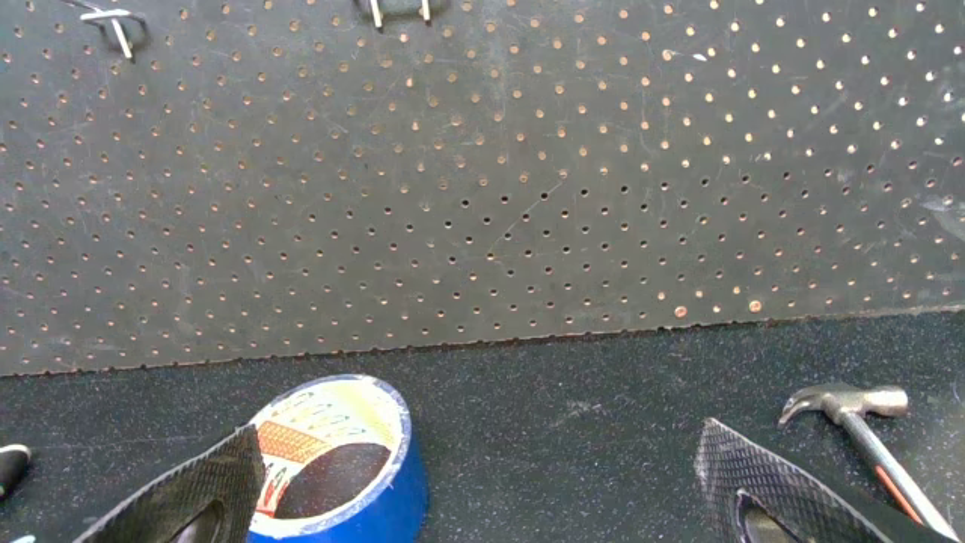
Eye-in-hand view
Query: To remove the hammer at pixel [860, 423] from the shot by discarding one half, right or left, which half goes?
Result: right
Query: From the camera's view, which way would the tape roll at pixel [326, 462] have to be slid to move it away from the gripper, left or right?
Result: left
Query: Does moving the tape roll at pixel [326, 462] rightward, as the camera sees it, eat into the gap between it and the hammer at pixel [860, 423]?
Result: yes
